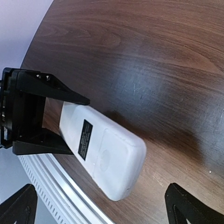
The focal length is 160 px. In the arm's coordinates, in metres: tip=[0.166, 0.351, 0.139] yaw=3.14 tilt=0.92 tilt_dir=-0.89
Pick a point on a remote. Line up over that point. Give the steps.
Remote: at (101, 148)
Spot straight below the gripper: (116, 190)
Offset right in the picture ≈ -0.014 m
Offset up in the picture ≈ 0.032 m
Picture right, in the arm's axes = (cos(yaw), sin(yaw)) = (cos(3.14), sin(3.14)) = (-1.000, 0.002)
Picture up, in the arm's axes = (-sin(yaw), cos(yaw)) = (-0.002, -1.000)
Move = offset right × picture right + offset up × picture up = -0.014 × (-1.000, 0.002) + 0.032 × (-0.002, -1.000) = (0.014, -0.032) m
Target = tip + move = (0.166, 0.351) + (0.014, -0.032) = (0.180, 0.319) m
Length of the move = √(0.014² + (-0.032)²) = 0.035 m
Lined up already (within 0.02 m)? 0.035 ≥ 0.02, so no
